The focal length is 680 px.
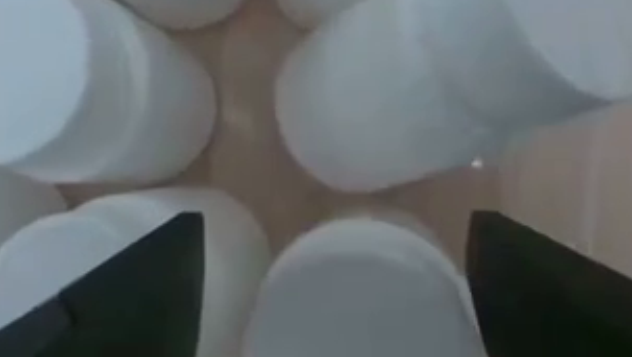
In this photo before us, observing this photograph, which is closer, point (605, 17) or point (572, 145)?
point (605, 17)

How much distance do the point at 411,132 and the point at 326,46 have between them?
0.03m

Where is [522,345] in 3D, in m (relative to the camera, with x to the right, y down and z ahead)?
(0.026, 0.021, 0.090)

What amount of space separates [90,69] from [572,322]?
8.3 centimetres

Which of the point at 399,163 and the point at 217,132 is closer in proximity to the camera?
the point at 399,163

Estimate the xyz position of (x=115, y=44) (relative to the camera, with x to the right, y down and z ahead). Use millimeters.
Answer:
(-36, -24, 119)

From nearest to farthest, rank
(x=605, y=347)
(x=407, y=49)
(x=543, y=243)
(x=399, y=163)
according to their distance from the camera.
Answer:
(x=605, y=347), (x=543, y=243), (x=407, y=49), (x=399, y=163)

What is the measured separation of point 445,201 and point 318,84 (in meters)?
0.06

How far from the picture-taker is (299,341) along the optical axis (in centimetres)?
10.8

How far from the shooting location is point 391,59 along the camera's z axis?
119mm

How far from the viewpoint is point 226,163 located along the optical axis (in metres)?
0.19

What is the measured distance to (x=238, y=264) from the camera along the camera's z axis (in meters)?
0.15

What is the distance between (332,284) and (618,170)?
0.330 ft

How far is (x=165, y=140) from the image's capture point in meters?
0.15

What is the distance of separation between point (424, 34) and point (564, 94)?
2.4cm

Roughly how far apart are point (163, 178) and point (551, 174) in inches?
3.91

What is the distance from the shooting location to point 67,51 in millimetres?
113

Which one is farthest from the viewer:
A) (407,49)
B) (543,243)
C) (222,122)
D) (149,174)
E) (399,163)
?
(222,122)

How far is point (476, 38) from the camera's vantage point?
0.10 meters

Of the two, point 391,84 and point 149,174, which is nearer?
point 391,84

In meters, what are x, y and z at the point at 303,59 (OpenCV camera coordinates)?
(-0.003, -0.027, 0.151)

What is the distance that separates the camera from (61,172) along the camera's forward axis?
0.413ft

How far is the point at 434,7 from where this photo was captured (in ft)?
0.36
